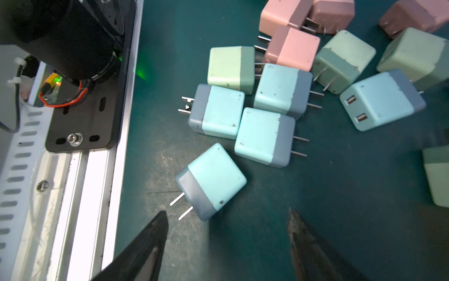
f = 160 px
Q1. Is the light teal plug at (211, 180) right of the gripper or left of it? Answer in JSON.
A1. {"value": "left"}

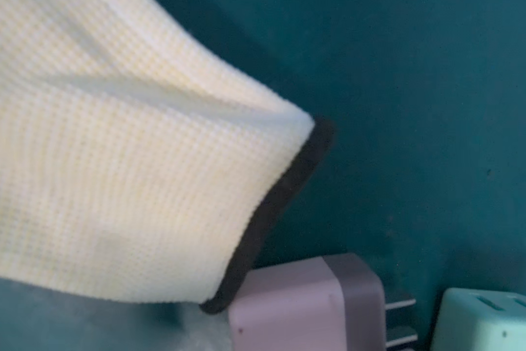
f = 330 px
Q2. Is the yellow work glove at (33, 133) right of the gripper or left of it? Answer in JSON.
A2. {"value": "left"}

